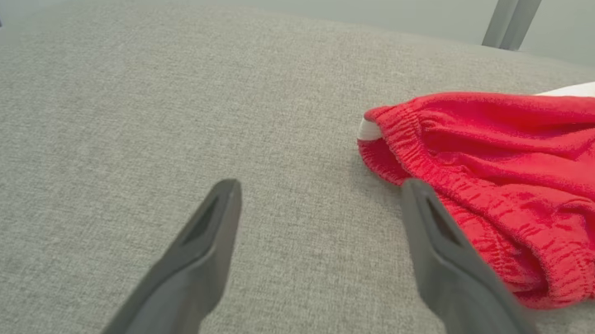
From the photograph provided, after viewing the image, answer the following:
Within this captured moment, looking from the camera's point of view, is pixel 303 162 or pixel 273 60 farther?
pixel 273 60

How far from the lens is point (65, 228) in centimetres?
18.4

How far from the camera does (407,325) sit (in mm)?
159

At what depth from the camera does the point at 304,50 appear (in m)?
0.319

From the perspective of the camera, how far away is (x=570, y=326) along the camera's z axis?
0.530ft

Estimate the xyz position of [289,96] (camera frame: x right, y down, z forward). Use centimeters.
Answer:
(-0.5, -4.6, 26.9)

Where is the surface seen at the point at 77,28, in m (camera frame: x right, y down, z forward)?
(-0.174, -0.110, 0.325)

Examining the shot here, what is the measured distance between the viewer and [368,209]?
20.0 cm

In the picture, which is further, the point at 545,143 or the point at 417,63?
the point at 417,63

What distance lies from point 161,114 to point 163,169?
48 millimetres

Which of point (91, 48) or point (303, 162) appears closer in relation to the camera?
point (303, 162)

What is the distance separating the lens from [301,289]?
0.168m

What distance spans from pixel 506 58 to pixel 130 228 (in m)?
0.320

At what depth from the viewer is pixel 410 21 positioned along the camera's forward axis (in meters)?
0.678

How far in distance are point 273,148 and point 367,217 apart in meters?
0.068

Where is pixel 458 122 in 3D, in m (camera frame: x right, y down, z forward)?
(0.083, -0.022, 0.207)

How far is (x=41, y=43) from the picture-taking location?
1.009ft

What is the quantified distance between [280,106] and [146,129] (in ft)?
0.265

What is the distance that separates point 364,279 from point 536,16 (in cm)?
64.3

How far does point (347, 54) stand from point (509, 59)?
14.2 centimetres

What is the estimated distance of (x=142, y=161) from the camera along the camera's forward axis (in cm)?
21.6
